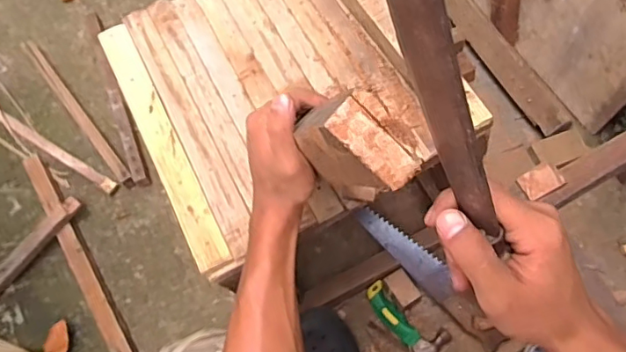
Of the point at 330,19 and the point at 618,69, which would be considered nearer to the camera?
the point at 330,19

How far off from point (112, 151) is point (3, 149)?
240 mm

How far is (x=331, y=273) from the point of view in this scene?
3.290ft

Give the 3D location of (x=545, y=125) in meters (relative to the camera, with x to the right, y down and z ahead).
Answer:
(0.456, -0.099, 1.004)

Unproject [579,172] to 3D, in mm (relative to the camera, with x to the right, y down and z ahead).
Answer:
(366, -5, 699)

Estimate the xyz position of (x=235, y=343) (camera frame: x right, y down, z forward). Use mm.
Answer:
(-58, 130, 440)

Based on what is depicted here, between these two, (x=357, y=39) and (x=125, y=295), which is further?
(x=125, y=295)

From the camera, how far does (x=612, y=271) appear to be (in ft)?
3.058

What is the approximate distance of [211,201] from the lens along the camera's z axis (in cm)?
65.1

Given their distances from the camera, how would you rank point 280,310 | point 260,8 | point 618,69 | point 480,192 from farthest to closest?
point 618,69, point 260,8, point 280,310, point 480,192

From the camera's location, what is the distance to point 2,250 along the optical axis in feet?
3.664

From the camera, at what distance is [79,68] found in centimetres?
124.5

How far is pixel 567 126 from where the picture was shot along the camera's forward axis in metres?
0.979

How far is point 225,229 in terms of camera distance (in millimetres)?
634

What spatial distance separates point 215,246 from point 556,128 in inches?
27.52

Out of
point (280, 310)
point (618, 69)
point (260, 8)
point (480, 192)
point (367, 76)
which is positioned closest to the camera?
point (480, 192)

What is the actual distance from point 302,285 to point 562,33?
28.02 inches

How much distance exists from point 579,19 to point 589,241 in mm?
431

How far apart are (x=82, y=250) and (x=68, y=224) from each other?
56 mm

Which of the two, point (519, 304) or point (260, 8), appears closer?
point (519, 304)

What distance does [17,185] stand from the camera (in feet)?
3.861

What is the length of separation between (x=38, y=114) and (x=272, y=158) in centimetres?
95.0

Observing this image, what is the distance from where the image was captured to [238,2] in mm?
760
